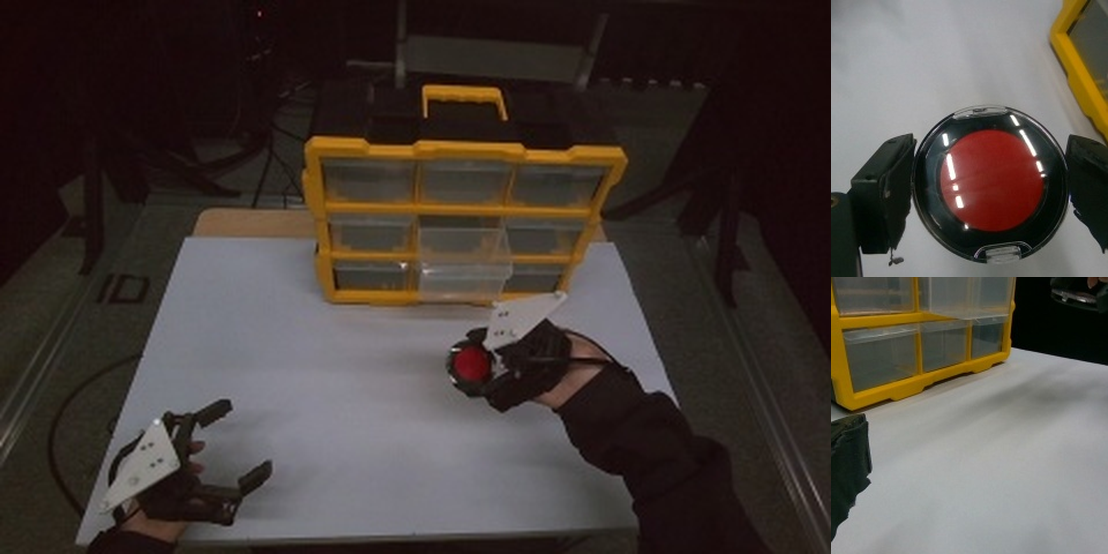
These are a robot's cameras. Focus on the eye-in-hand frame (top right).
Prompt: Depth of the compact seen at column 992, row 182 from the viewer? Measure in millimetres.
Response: 82 millimetres

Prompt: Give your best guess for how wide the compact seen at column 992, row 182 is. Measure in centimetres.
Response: 5.1 centimetres

